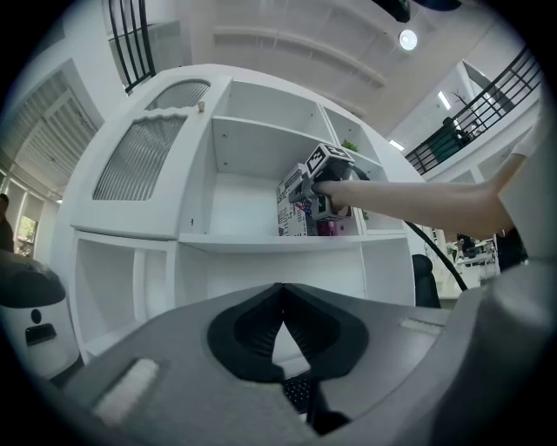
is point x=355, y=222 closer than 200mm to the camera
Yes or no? No
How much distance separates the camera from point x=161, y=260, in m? Approximately 0.352m
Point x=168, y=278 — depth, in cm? Approximately 15.4cm
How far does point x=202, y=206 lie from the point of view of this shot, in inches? Approximately 12.5in
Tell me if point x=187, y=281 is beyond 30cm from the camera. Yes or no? No
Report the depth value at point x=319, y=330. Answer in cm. Approximately 6.4cm
